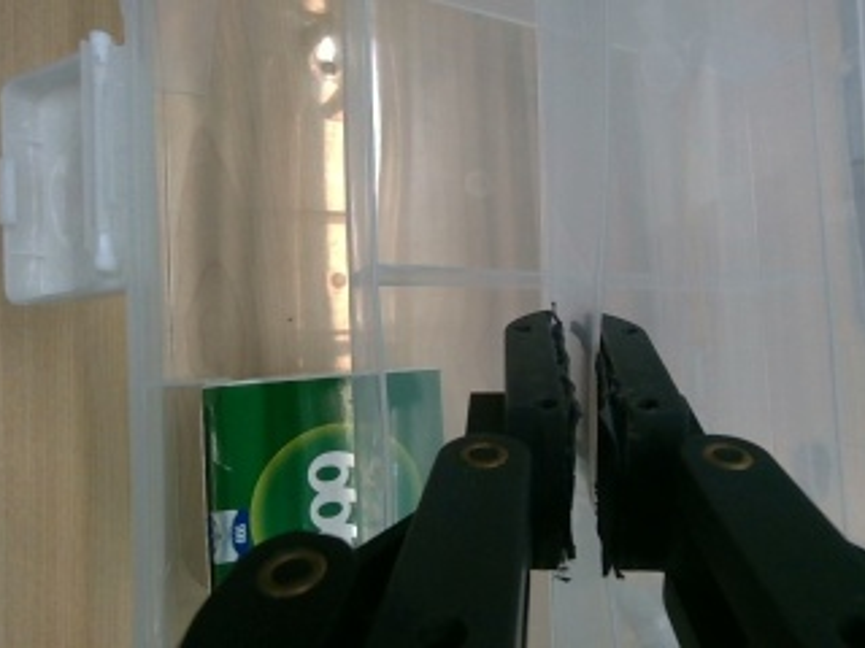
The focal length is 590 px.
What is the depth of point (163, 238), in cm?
23.5
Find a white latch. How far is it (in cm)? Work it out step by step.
Position in the image: (63, 166)
Opposite edges: (64, 60), (64, 295)
Apparent size = 295 - 60 = 235 px
Actual size ≈ 6.8 cm
Distance from the camera = focal length × actual size / apparent size = 590 × 6.8 / 235 = 17.1 cm
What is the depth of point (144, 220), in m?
0.150
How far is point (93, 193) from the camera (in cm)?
14.6
